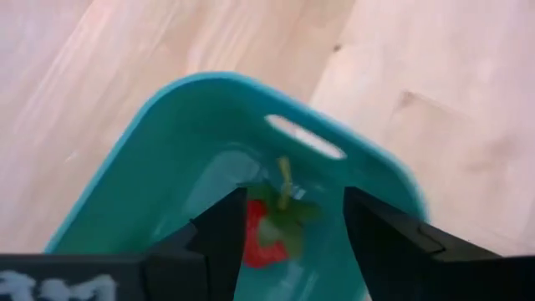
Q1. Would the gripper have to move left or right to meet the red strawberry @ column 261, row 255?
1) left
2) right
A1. 1)

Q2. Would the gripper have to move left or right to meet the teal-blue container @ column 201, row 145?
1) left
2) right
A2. 1)

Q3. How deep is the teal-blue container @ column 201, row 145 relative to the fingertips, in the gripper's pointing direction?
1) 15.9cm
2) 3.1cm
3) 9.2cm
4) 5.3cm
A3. 2)

